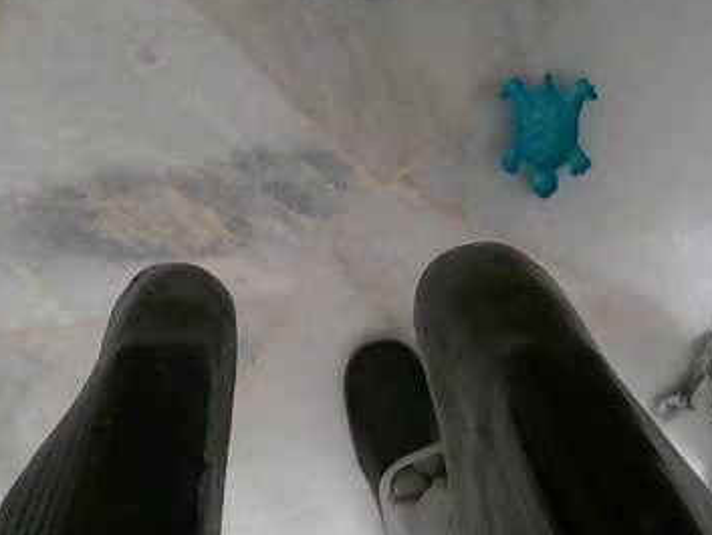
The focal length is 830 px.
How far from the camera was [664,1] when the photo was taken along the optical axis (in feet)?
2.052

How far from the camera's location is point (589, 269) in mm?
627

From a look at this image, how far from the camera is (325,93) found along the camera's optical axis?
0.621 metres

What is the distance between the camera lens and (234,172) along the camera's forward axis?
24.45 inches

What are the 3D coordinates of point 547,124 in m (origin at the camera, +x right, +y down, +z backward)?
(0.138, -0.105, -0.617)

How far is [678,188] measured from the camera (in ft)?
2.064

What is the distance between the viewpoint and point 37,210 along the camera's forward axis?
2.033 ft

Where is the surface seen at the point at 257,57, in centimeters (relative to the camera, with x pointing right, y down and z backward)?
(-7.6, -15.9, -62.0)

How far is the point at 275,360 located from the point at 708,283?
0.325 meters

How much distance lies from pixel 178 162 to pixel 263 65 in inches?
3.85

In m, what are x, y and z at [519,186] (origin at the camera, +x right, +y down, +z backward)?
(0.119, -0.060, -0.623)

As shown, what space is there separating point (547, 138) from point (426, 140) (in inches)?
3.43

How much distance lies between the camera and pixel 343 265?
0.623 m

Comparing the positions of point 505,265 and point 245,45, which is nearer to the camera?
point 505,265

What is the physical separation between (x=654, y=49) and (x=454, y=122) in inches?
6.08

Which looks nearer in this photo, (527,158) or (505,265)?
(505,265)

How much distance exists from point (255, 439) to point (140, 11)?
0.339m

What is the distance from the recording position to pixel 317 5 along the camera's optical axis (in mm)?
621

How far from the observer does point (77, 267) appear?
621 mm

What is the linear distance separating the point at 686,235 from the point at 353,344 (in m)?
0.257

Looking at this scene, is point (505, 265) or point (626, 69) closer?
point (505, 265)
